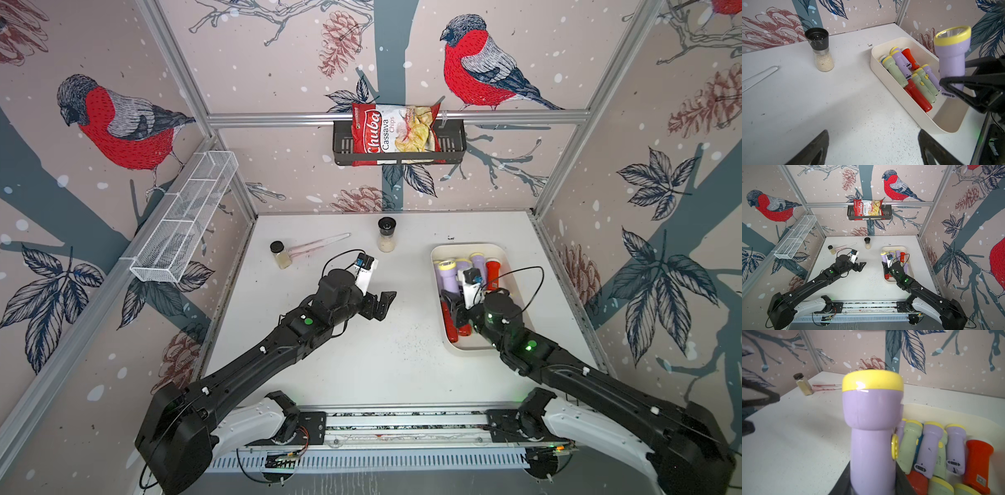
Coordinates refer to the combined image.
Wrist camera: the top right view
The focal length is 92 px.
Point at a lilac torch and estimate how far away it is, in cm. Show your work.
Pixel: (951, 57)
Edges: (951, 28), (956, 76)
Size in pixels = sqrt((956 - 951)**2 + (76 - 28)**2) = 48 px
True size ~ 7.6 cm
Depth = focal length * true size / size in pixels = 92 * 7.6 / 48 = 14.6 cm
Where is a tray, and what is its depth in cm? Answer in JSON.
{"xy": [897, 92], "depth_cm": 31.6}
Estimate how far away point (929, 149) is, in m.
0.08
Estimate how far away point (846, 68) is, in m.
0.38
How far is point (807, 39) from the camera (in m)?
0.25
